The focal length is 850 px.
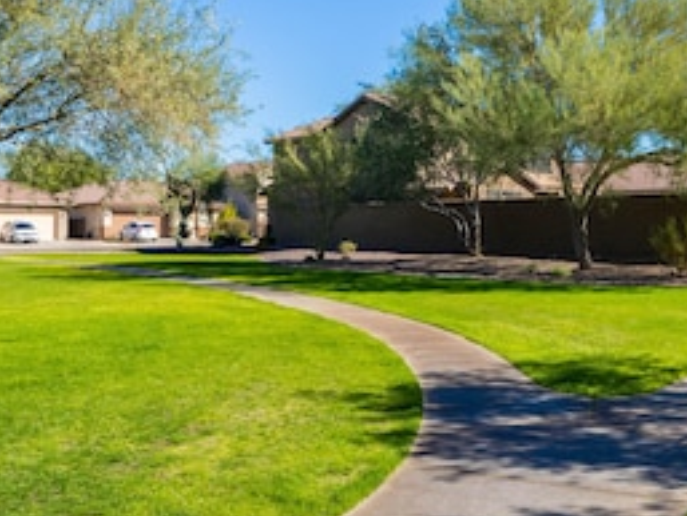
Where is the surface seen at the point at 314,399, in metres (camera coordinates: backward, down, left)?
(-9.44, 1.52, 0.27)

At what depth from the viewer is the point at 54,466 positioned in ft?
24.1

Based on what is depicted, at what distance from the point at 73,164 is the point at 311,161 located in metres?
23.1

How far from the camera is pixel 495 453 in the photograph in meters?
7.12

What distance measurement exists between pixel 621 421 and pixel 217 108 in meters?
7.31

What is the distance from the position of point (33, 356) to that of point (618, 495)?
9.19m

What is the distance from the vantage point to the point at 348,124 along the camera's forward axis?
161ft

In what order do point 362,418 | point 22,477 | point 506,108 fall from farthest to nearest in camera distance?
point 506,108 > point 362,418 > point 22,477

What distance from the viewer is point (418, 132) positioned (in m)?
33.6

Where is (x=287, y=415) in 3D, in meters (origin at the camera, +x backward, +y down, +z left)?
(-8.76, 1.56, 0.51)

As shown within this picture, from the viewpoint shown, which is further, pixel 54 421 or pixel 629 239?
pixel 629 239

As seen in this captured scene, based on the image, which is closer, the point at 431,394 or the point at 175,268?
the point at 431,394

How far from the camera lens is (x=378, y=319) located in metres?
16.2

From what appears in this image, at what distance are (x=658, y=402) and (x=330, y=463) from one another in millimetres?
3811

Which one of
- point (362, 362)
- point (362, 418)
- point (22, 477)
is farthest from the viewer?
point (362, 362)

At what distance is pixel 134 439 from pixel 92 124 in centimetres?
528

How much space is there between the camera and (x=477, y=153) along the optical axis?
82.1 feet

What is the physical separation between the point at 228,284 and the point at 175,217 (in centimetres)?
5500

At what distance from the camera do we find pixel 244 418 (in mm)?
8724

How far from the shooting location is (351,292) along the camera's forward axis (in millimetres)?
21838

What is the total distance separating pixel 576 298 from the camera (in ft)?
64.7

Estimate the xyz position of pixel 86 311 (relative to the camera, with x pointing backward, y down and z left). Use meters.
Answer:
(-18.21, 1.04, 5.06)

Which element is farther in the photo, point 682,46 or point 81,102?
point 682,46
